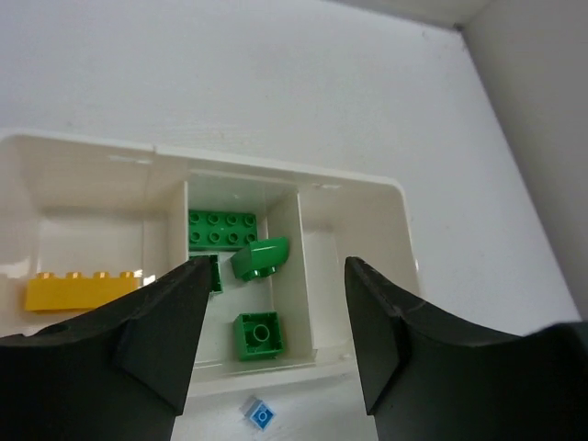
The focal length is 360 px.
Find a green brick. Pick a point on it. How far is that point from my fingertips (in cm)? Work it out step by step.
Where the fingertips would meet: at (281, 265), depth ≈ 14.9 cm
Green brick: at (258, 334), depth ≈ 29.0 cm
Ahead = object depth - fingertip depth = 29.0 - 14.9 = 14.1 cm
Right of the fingertips ≈ -2.4 cm
Down from the fingertips ≈ 7.2 cm
Distance = √(ahead² + right² + down²) = √(14.1² + (-2.4)² + 7.2²) = 16.0 cm
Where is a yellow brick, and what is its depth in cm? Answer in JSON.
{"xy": [50, 293], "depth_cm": 21.8}
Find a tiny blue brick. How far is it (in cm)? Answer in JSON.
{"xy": [260, 413], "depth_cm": 27.6}
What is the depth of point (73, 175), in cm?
22.5
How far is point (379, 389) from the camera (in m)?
0.092
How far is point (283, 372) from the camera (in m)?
0.210
